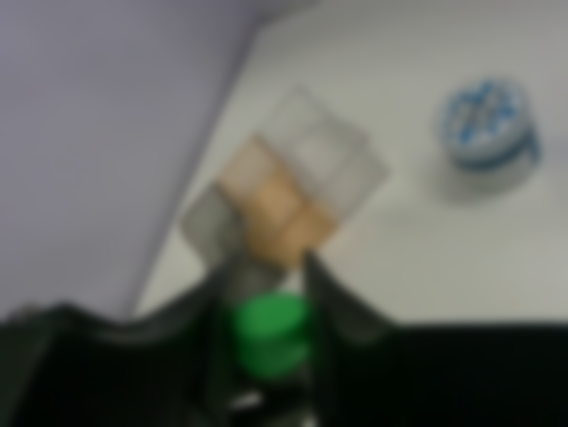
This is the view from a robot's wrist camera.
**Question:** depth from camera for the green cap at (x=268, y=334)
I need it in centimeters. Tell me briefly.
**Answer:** Looks like 11.5 cm.

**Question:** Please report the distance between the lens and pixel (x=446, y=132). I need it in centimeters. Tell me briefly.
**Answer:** Somewhere near 26.8 cm.

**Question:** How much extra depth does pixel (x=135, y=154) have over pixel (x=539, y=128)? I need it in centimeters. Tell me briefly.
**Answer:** My estimate is 29.8 cm.

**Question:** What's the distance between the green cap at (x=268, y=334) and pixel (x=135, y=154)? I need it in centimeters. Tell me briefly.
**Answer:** Around 55.6 cm, point to point.

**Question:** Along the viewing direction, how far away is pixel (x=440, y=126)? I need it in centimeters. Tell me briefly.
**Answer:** Pixel (x=440, y=126) sits about 27.4 cm away.

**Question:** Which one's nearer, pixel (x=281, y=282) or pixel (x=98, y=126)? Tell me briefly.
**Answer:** That would be pixel (x=281, y=282).

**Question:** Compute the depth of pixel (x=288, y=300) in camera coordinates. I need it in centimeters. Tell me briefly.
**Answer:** 12.8 cm, roughly.

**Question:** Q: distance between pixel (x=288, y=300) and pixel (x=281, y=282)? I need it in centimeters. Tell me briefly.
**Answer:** Approximately 28.0 cm.

